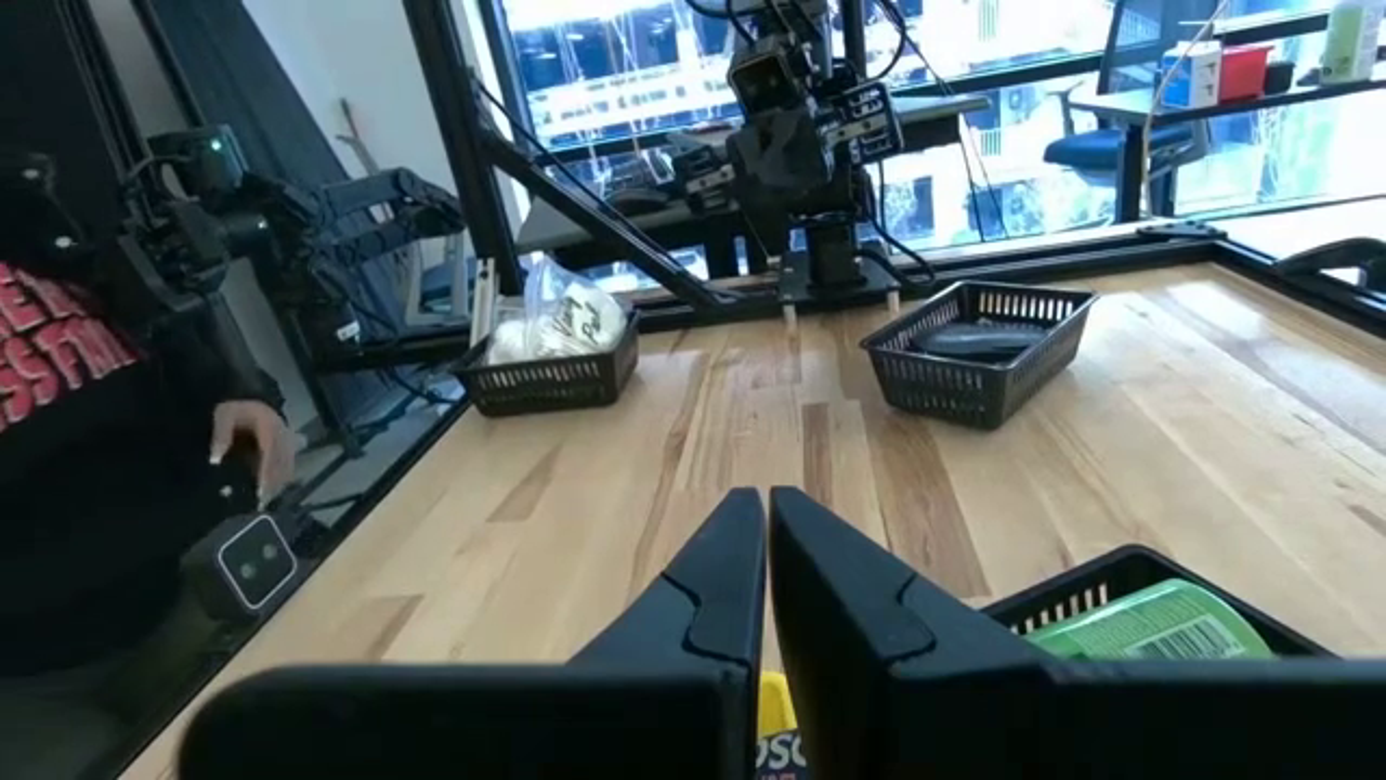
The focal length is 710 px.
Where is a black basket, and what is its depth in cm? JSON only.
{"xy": [960, 391], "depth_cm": 46.4}
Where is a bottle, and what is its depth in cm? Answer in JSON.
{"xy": [1345, 44], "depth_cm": 187.5}
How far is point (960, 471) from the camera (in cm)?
42.9
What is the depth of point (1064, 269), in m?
0.710
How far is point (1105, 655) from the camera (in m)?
0.201
